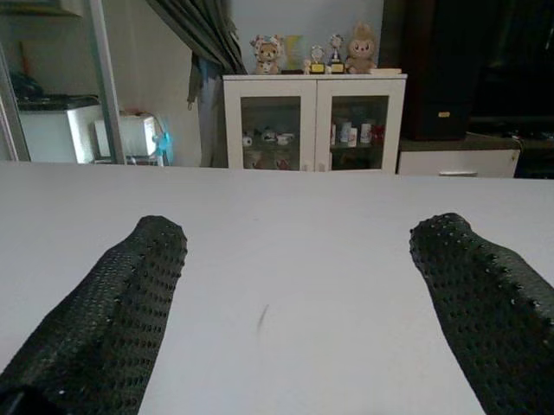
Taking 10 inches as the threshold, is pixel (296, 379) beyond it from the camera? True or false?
False.
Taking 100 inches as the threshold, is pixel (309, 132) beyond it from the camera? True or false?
False.
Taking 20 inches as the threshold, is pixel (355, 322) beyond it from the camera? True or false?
False.
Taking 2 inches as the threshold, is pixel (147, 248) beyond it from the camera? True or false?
True.
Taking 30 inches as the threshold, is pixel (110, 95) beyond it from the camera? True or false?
True.
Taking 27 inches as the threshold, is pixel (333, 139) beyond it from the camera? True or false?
True.
